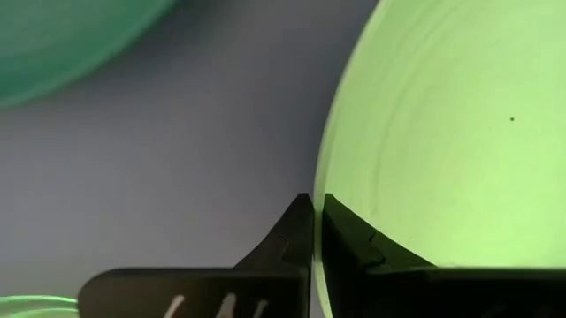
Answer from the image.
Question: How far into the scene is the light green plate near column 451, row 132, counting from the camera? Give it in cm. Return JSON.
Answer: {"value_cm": 13.0}

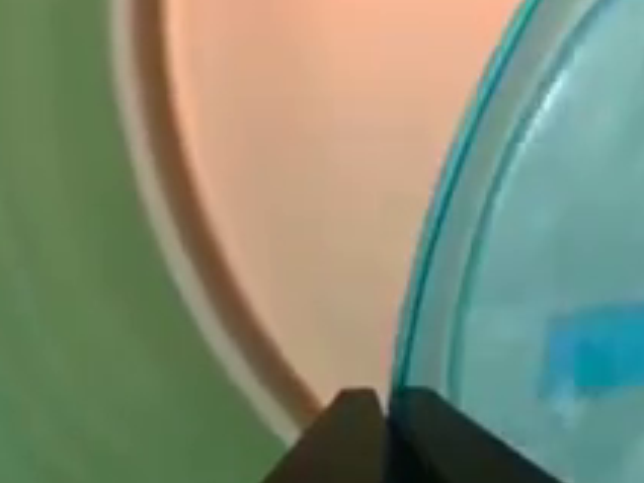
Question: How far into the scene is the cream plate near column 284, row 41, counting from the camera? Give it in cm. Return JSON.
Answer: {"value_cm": 17.0}

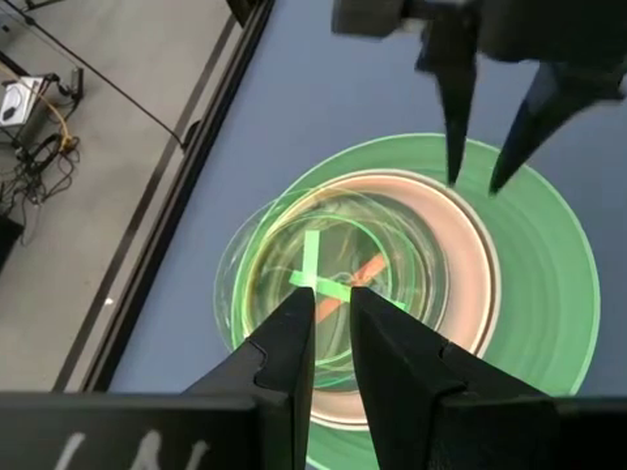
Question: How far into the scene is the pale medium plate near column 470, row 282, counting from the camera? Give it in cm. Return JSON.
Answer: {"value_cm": 28.2}

